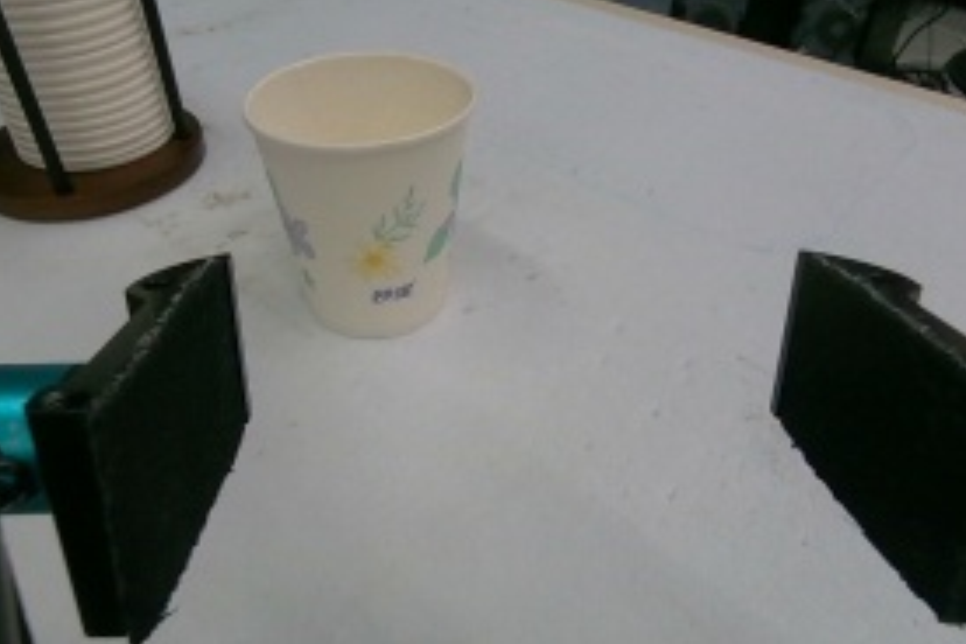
length (the single cup at 358,187) - 9.9 centimeters
the single cup at 358,187 width estimate - 5.8 centimeters
range to the single cup at 358,187 - 22.8 centimeters
